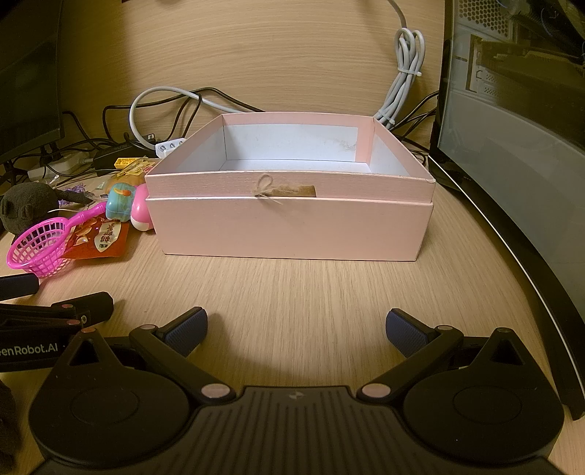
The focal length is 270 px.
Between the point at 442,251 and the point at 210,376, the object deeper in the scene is the point at 442,251.
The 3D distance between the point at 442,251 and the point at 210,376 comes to 20.1 cm.
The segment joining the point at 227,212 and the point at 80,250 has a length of 14.1 cm.
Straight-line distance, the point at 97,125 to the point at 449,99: 57.4 cm.
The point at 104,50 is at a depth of 28.5 cm.
